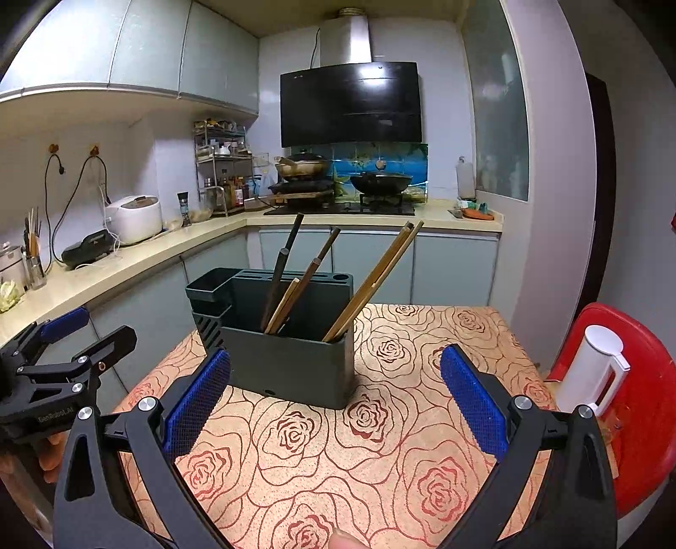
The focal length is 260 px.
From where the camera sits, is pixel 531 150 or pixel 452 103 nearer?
pixel 531 150

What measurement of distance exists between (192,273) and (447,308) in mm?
888

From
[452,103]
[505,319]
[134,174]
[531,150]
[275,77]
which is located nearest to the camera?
[531,150]

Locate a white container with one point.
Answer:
[592,367]

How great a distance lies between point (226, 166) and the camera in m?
1.392

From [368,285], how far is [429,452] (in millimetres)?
210

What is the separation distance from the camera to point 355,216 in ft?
3.618

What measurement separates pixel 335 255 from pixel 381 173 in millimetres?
454

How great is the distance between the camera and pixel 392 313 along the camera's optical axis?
53.7 centimetres

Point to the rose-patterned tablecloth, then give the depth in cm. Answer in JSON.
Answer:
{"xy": [380, 443], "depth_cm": 25.8}

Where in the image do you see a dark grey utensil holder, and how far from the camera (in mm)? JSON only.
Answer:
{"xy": [292, 359], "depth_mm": 292}

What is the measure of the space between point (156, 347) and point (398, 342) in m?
0.789

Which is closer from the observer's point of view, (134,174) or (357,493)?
(357,493)

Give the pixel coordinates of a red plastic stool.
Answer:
(634, 405)

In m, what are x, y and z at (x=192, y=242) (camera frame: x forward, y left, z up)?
(0.879, 0.544, 0.133)

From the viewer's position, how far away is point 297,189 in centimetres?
126.0

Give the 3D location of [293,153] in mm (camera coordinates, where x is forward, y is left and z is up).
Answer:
(1582, 280, 823)

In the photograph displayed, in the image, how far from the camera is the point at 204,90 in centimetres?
98.4

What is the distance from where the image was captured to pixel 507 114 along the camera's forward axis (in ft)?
2.400

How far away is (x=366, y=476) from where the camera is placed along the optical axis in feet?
0.714

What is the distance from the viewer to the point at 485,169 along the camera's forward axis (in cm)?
114.5
